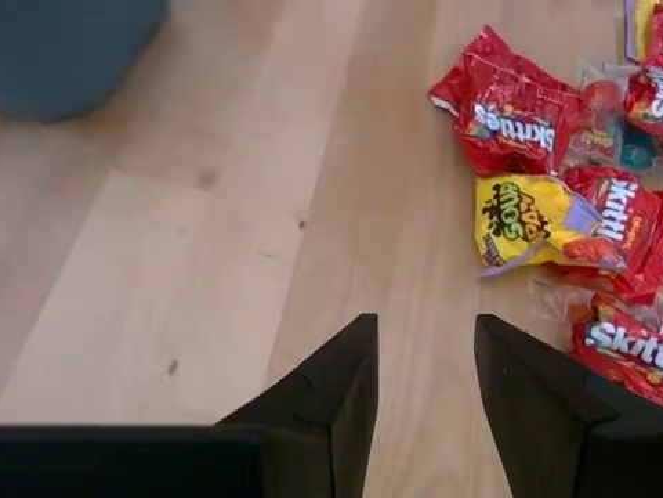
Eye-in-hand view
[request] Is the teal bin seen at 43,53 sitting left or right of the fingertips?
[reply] left
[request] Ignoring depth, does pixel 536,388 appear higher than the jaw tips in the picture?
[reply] no
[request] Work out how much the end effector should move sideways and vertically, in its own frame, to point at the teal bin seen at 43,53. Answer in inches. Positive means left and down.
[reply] [5.7, -2.7]
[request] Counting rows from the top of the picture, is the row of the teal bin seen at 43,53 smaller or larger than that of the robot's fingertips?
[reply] smaller
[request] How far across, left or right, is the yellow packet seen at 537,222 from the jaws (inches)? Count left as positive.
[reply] -2.3
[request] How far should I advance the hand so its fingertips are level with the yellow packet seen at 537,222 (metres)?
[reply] 0.117
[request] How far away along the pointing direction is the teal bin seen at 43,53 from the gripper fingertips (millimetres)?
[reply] 87
